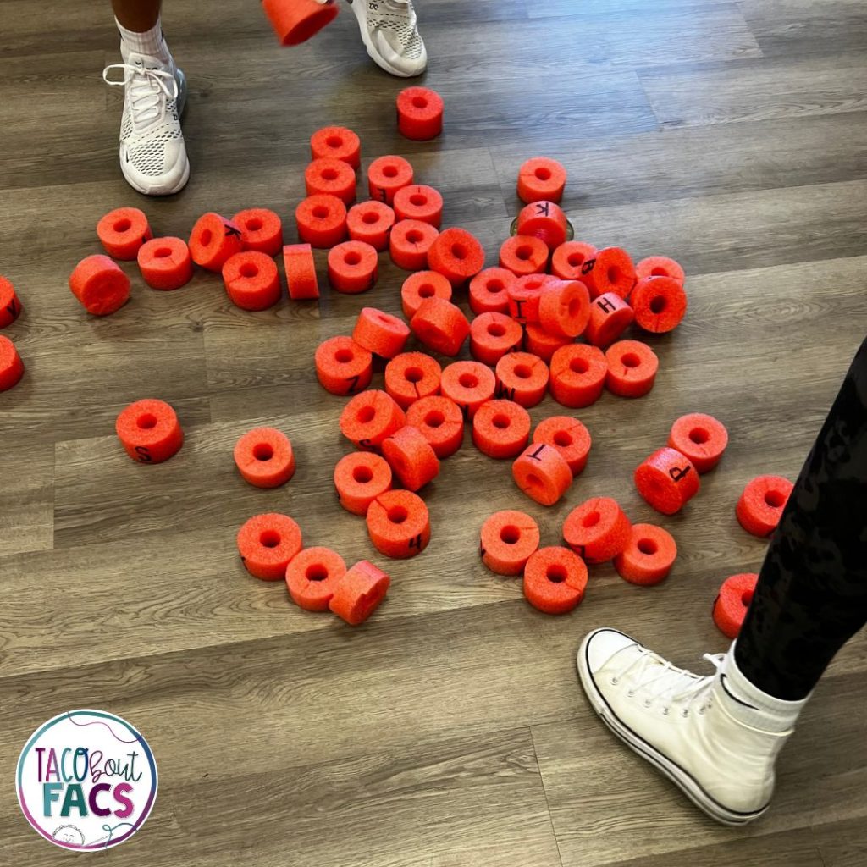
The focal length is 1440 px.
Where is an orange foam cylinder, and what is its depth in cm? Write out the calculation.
Location: (268, 545)
Endpoints: (257, 577), (278, 514)
Size in pixels = sqrt((278 - 257)^2 + (577 - 514)^2) = 66 px
True size ≈ 6.9 cm
Distance = focal length * true size / size in pixels = 1440 * 6.9 / 66 = 150.5 cm
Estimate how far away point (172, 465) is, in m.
1.594
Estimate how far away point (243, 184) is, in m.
1.869
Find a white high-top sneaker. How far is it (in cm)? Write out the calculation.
Location: (688, 722)
Endpoints: (581, 646), (773, 781)
Size in pixels = sqrt((773 - 581)^2 + (781 - 646)^2) = 235 px
True size ≈ 21.8 cm
Distance = focal length * true size / size in pixels = 1440 * 21.8 / 235 = 133.6 cm
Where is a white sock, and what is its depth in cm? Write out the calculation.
Location: (755, 700)
Endpoints: (720, 674), (792, 728)
Size in pixels = sqrt((792 - 720)^2 + (728 - 674)^2) = 90 px
True size ≈ 7.7 cm
Distance = focal length * true size / size in pixels = 1440 * 7.7 / 90 = 123.2 cm
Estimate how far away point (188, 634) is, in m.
1.467
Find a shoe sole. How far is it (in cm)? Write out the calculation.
Location: (654, 753)
Endpoints: (577, 660), (736, 825)
Size in pixels = sqrt((736 - 577)^2 + (825 - 660)^2) = 229 px
True size ≈ 21.7 cm
Distance = focal length * true size / size in pixels = 1440 * 21.7 / 229 = 136.5 cm
